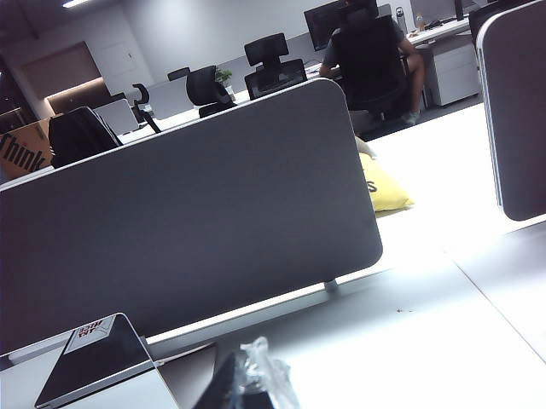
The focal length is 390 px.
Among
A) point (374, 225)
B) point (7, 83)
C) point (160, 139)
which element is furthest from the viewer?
point (7, 83)

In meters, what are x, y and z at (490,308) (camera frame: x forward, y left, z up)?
(0.540, -0.295, -0.146)

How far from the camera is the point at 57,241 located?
0.618 m

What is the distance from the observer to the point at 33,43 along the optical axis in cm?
529.5

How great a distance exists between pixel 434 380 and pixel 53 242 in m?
0.584

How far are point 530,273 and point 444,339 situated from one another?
0.181 meters

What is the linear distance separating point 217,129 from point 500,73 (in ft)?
1.347

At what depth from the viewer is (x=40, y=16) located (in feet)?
17.035

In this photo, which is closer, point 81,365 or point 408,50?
point 81,365

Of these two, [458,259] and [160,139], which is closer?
[160,139]

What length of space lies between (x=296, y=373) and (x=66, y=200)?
42.8 centimetres

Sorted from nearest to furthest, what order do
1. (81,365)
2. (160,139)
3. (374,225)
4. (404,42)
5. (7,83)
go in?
(81,365), (160,139), (374,225), (404,42), (7,83)

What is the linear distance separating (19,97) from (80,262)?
6.049 m

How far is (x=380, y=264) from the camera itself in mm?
717

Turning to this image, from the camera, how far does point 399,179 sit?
103.8cm

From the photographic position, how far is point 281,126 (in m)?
0.577

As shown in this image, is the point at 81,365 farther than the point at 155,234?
No

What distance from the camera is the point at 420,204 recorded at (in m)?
0.879

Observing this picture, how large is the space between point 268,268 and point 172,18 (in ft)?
18.287

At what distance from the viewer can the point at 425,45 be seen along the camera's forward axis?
4.011m

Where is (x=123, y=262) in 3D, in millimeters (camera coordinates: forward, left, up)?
(638, 254, -96)

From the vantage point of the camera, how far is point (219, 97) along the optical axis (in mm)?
1737

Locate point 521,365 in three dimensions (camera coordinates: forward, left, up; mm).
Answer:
(449, -282, -187)
